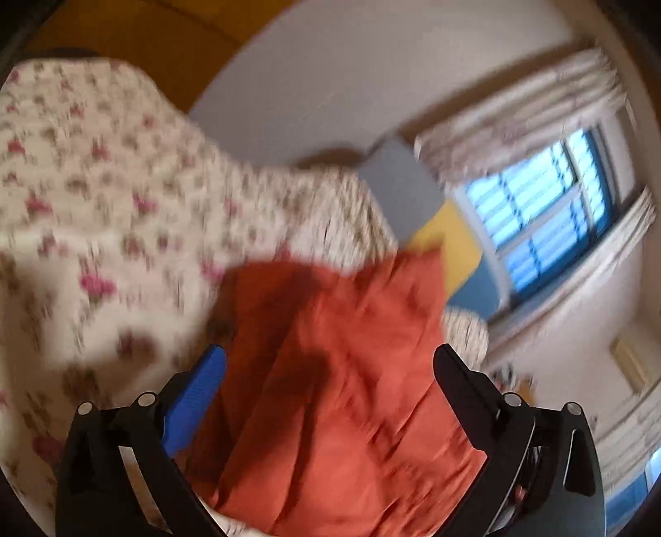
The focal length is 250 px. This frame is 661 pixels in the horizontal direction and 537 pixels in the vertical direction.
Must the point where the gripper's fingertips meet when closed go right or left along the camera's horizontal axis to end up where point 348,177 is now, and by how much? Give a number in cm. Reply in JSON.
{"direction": "right", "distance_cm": 6.8}

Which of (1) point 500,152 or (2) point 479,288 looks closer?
(1) point 500,152

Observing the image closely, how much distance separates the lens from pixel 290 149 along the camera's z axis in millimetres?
1188

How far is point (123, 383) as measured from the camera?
4.03 inches

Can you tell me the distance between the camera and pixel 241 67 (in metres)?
0.97

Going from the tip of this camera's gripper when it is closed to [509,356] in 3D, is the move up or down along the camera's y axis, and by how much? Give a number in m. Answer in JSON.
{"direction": "down", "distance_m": 0.525}

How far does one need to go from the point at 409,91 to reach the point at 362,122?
30.3cm

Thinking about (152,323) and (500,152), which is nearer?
(152,323)

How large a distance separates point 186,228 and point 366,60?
4.180ft

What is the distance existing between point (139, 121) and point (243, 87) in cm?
114.8

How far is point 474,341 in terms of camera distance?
1225 millimetres

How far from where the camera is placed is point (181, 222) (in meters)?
0.22

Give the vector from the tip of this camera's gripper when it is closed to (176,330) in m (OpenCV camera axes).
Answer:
(-0.107, 0.003, 0.023)

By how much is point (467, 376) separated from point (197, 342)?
16.9 centimetres

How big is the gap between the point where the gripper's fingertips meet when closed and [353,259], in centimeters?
60.5

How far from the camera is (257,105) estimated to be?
42.63 inches

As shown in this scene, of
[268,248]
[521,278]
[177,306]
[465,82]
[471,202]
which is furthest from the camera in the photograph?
[521,278]

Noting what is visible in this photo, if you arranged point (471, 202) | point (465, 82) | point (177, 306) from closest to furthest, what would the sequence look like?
1. point (177, 306)
2. point (465, 82)
3. point (471, 202)

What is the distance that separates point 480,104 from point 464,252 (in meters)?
0.74

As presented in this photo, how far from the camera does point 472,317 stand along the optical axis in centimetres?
124.6

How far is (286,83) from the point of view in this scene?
39.89 inches

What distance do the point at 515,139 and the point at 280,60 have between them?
123.5 cm

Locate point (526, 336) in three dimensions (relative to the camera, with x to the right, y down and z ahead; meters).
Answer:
(1.337, 0.407, 1.329)

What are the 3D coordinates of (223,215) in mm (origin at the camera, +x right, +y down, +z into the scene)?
(-127, -73, 279)

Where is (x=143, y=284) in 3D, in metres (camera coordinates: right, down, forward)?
(-0.133, 0.006, 0.148)

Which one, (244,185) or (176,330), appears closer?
(176,330)

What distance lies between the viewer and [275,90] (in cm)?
103.5
